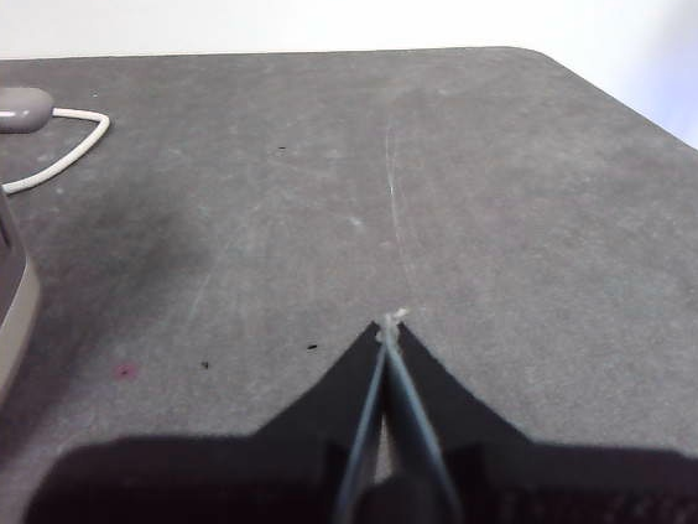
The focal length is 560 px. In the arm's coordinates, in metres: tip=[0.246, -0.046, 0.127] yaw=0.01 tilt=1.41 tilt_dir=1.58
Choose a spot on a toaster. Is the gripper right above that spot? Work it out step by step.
Toaster: pixel (5, 289)
Going straight down, the gripper lands: below the picture
Gap right in the picture ≈ -0.166 m
Gap up in the picture ≈ 0.092 m
Picture right, in the arm's axes = (cos(yaw), sin(yaw)) = (cos(0.01), sin(0.01)) = (1.000, 0.010)
Picture up, in the arm's axes = (-sin(yaw), cos(yaw)) = (-0.010, 1.000)
Move = gap right · picture right + gap up · picture up = -0.166 · (1.000, 0.010) + 0.092 · (-0.010, 1.000) = (-0.167, 0.090) m
Goal = tip + move = (0.246, -0.046) + (-0.167, 0.090) = (0.079, 0.044) m
Distance to move = √((-0.167)² + 0.090²) = 0.190 m
Lined up (within 0.02 m)? 0.190 ≥ 0.02, so no
